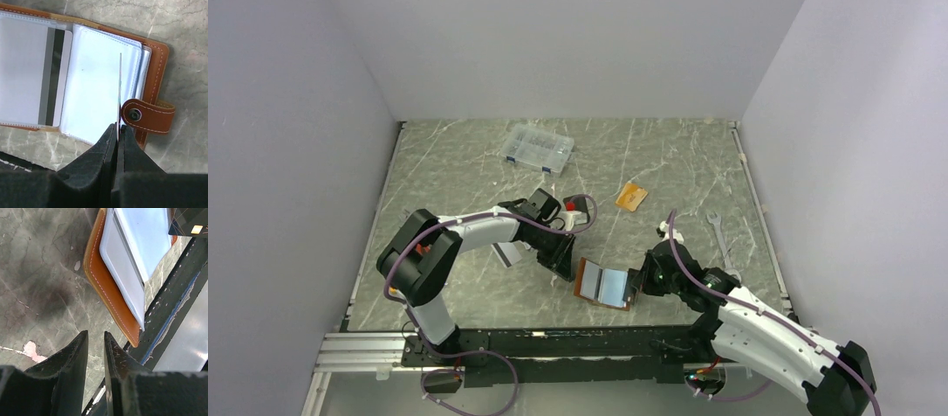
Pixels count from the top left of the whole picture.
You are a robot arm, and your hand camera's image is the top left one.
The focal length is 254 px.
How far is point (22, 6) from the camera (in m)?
0.225
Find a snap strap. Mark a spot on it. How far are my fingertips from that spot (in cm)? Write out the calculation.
Where the fingertips would meet: at (119, 129), depth ≈ 14.9 cm
Snap strap: at (148, 116), depth ≈ 16.7 cm
Forward = object depth − fingertip depth = 16.7 − 14.9 = 1.8 cm
Right of the fingertips ≈ 1.8 cm
Down from the fingertips ≈ -0.6 cm
Straight-line distance = √(forward² + right² + down²) = √(1.8² + 1.8² + (-0.6)²) = 2.6 cm
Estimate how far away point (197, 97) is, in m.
0.177
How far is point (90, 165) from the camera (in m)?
0.085
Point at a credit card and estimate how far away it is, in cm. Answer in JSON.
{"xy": [119, 90], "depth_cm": 19.1}
